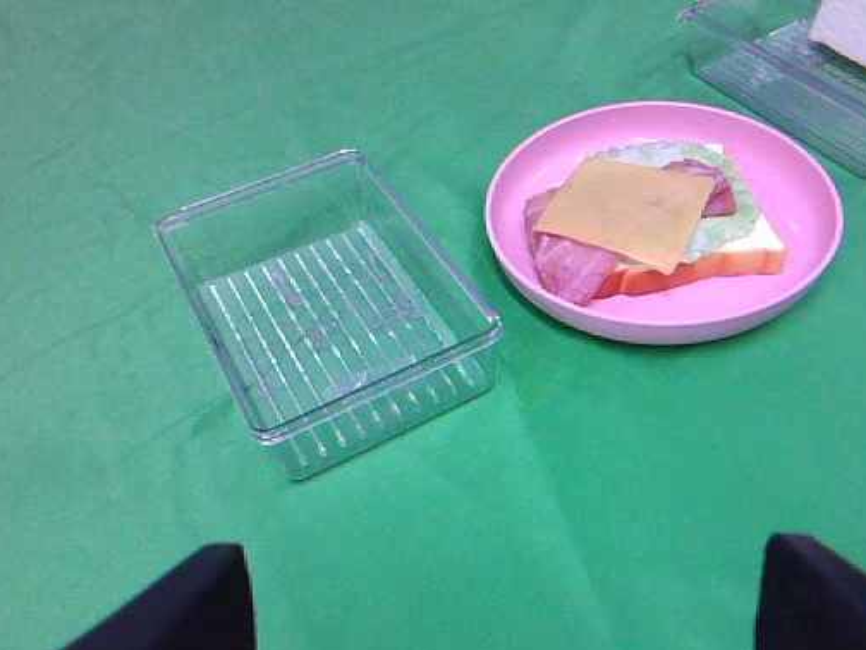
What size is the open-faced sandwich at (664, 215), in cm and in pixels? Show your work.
True size ≈ 13.9 cm
Edge pixels: (528, 237), (756, 201)
Size in pixels = sqrt((756 - 528)^2 + (237 - 201)^2) = 231 px
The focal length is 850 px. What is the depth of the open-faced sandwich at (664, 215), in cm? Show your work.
Depth = focal length * true size / size in pixels = 850 * 13.9 / 231 = 51.1 cm
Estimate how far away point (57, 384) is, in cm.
48.4
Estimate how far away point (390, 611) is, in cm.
38.2
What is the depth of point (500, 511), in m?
0.413
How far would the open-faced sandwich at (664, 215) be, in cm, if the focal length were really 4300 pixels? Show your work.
Depth = focal length * true size / size in pixels = 4300 * 13.9 / 231 = 258.7 cm
